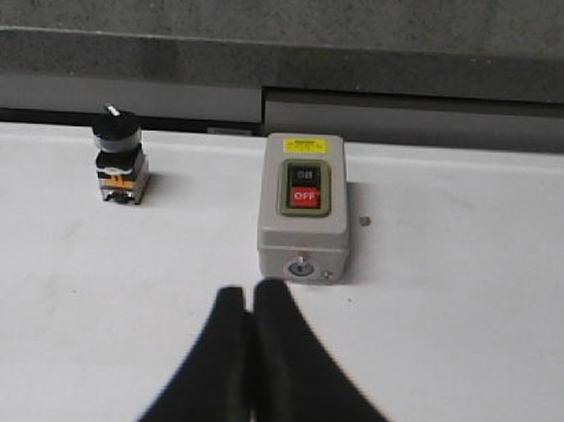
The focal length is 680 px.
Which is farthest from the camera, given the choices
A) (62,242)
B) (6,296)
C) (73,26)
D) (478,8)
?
(478,8)

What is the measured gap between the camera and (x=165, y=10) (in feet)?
1.766

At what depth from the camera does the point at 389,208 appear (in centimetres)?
51.7

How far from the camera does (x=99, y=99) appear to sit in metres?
0.567

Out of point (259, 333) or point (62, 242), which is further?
point (62, 242)

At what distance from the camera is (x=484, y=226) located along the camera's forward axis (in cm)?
50.5

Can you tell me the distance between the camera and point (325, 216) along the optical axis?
17.15 inches

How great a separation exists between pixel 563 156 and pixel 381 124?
0.485 feet

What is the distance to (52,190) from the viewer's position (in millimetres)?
519

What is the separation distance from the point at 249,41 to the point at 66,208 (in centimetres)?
18.7

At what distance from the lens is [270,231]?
0.430 meters

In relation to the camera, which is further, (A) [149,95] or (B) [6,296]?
(A) [149,95]

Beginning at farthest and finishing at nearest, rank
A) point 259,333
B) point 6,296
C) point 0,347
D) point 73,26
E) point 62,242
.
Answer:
1. point 73,26
2. point 62,242
3. point 6,296
4. point 0,347
5. point 259,333

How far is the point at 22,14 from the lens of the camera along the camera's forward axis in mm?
525

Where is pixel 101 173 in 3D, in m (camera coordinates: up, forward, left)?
(0.027, 0.489, 0.132)

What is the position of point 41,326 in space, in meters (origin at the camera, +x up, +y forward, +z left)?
(-0.073, 0.430, 0.152)

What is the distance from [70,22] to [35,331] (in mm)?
242

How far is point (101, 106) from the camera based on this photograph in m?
0.577

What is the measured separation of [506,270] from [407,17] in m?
0.210

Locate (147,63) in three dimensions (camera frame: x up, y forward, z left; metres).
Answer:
(0.116, 0.522, 0.106)

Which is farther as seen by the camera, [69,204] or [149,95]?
[149,95]

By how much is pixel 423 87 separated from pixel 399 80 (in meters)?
0.019
